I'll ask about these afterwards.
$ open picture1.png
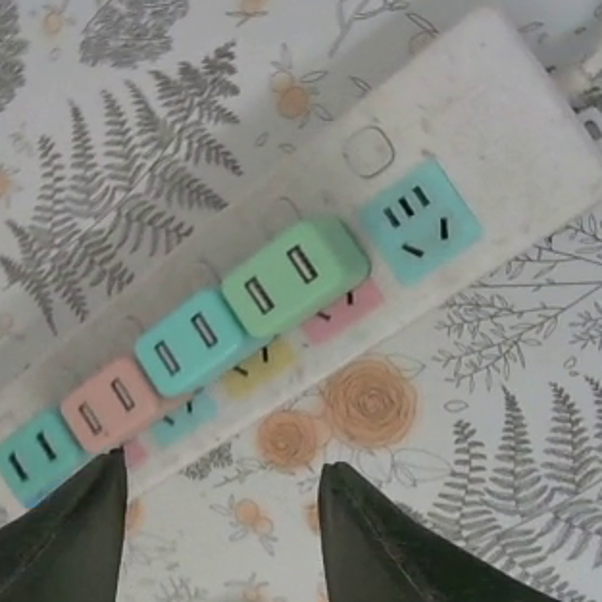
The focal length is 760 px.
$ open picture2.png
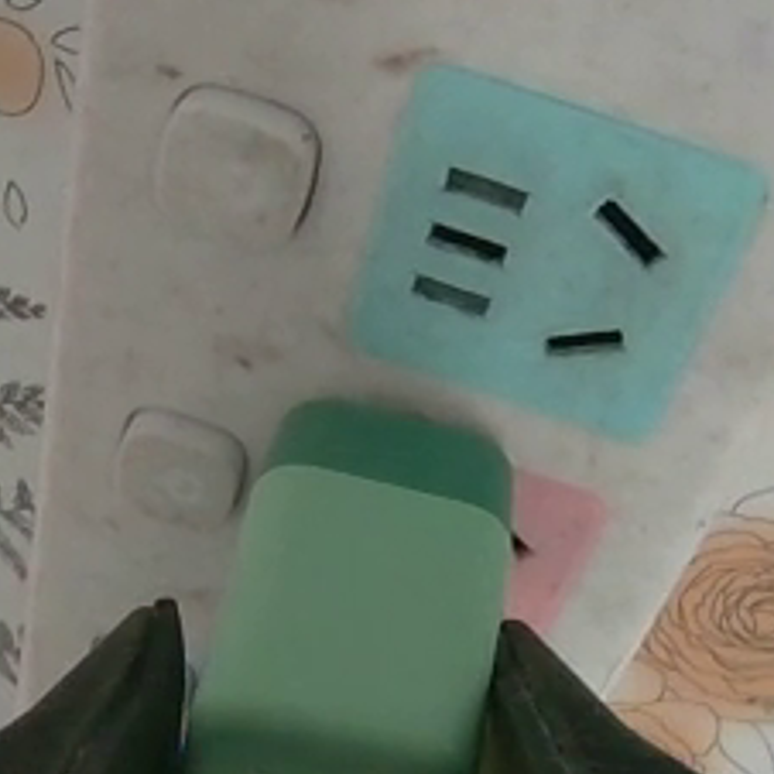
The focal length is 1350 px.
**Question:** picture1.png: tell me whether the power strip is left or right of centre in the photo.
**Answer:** Right

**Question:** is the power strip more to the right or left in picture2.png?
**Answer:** Right

